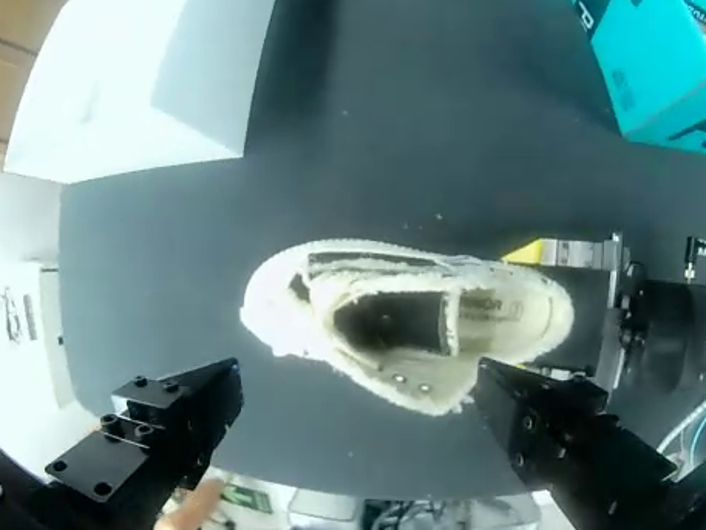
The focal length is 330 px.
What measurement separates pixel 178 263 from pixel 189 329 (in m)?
0.074

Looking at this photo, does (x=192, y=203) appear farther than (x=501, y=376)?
Yes

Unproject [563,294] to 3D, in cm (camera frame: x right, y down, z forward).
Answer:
(15.8, 2.4, 21.0)

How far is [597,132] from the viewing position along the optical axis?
0.781 feet

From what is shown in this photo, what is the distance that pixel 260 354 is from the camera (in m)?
0.308

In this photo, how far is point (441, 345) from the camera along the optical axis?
0.204 m

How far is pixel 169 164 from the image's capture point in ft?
1.055

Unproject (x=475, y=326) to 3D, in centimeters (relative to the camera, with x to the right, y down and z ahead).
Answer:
(9.8, 5.1, 24.9)

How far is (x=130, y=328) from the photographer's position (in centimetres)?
34.6

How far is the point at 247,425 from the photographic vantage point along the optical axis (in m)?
0.314

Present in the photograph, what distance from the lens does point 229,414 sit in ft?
0.305

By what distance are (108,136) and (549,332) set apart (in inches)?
15.94

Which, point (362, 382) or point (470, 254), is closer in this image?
point (362, 382)

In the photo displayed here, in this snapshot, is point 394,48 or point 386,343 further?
point 394,48

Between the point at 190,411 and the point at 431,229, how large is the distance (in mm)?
242

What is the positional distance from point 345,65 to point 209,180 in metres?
0.185

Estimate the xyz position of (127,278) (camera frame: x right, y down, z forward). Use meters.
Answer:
(-0.287, 0.021, 0.344)

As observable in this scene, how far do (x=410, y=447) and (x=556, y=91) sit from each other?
14.96 inches

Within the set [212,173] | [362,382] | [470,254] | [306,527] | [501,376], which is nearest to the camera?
[501,376]

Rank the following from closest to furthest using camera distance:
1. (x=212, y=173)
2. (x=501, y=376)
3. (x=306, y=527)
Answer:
(x=501, y=376) < (x=212, y=173) < (x=306, y=527)

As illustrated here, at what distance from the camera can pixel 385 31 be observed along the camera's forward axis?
0.908ft

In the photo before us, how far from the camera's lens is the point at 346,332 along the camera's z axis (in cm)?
21.1

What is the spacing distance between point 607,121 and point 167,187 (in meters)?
0.489
